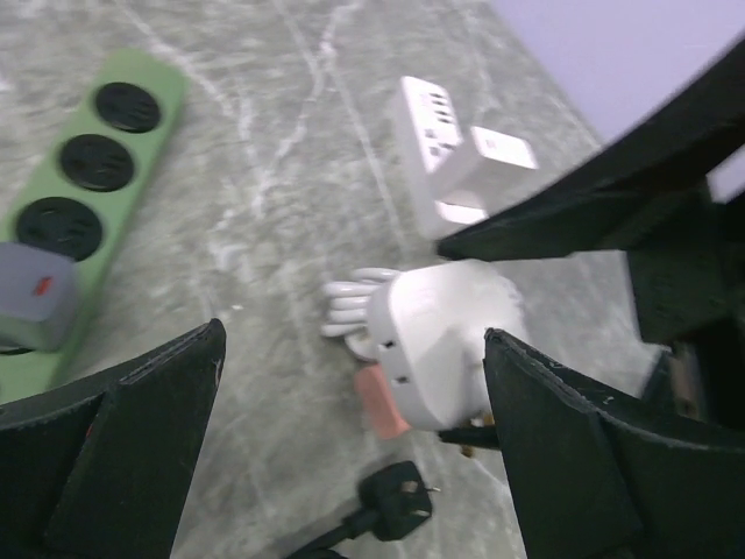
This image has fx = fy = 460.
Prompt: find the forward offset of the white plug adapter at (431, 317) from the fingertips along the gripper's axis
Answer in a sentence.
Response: The forward distance from the fingertips along the tool axis to the white plug adapter at (431, 317) is 0.010 m.

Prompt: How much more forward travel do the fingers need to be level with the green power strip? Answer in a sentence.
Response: The forward distance from the fingertips along the tool axis to the green power strip is 0.109 m.

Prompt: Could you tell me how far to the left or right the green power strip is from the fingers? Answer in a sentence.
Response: The lateral shift required before the jaws line up with the green power strip is 0.142 m left.

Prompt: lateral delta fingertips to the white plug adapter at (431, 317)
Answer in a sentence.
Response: The lateral shift required before the jaws line up with the white plug adapter at (431, 317) is 0.027 m right.

